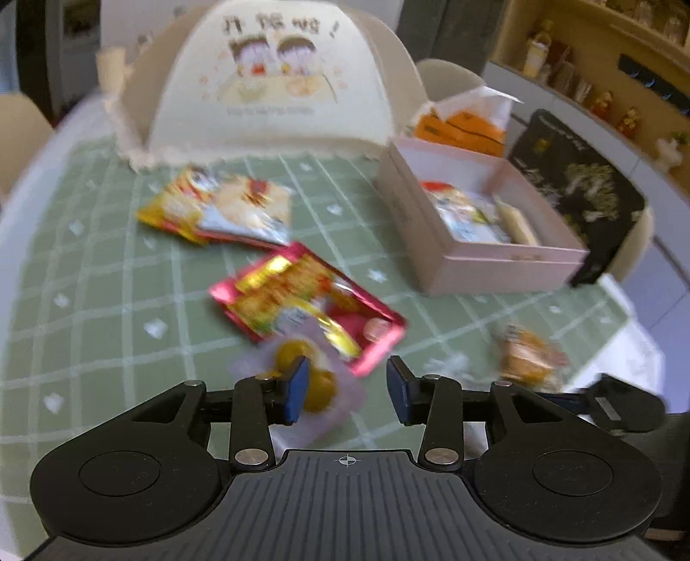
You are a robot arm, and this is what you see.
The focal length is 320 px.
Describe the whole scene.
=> A black gripper reaches over a table covered with a green and white checked cloth. Several colourful packets lie on the cloth, along with a pink box holding more items. Beige chairs stand around the table, one with a white cover showing two cartoon children, and shelves with small ornaments are in the background.
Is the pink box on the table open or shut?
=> The pink box is open at the top.
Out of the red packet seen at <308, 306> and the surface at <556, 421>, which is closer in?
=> The surface at <556, 421>
